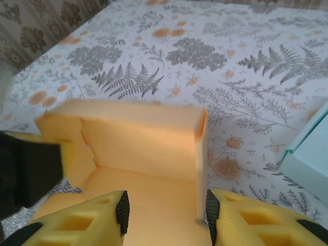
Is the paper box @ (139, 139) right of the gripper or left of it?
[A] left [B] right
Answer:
A
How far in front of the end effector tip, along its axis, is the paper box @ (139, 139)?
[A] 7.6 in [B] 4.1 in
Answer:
B
